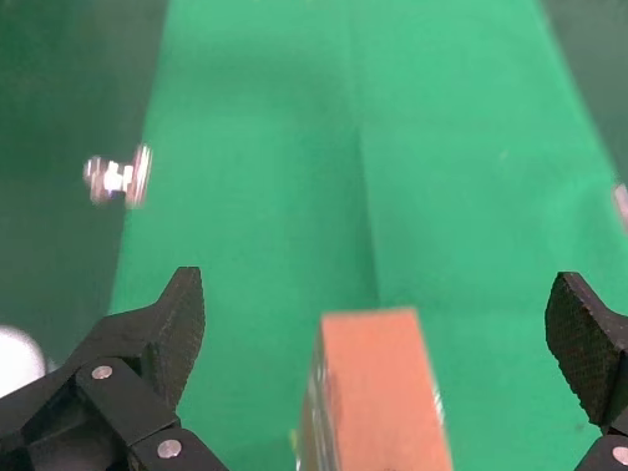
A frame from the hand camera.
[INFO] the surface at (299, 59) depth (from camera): 741 mm
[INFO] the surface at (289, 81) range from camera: 716 mm
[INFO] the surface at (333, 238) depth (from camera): 586 mm
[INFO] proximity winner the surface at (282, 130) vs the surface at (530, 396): the surface at (530, 396)
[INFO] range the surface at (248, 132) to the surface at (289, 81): 103 mm
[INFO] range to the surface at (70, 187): 627 mm
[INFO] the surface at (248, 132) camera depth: 666 mm
